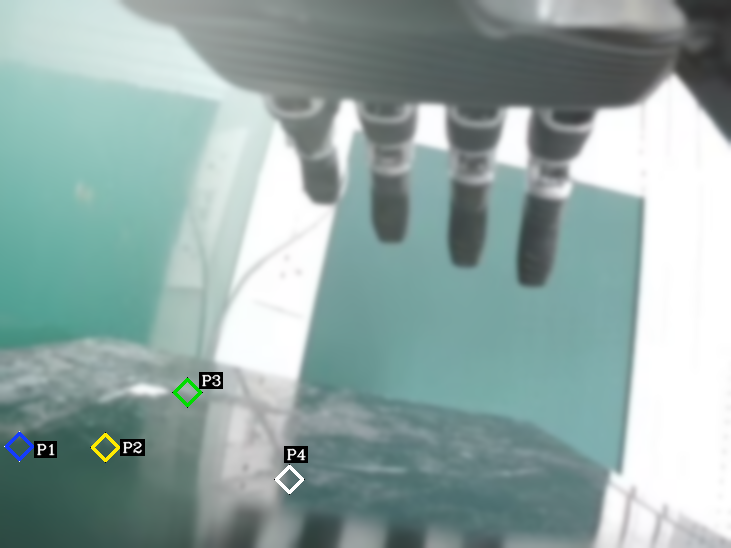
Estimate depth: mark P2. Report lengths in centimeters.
16.4cm
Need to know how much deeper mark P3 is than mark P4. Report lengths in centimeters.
7.5cm
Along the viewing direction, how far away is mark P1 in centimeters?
14.5cm
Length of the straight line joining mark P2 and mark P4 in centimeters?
5.1cm
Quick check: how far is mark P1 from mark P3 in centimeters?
10.8cm
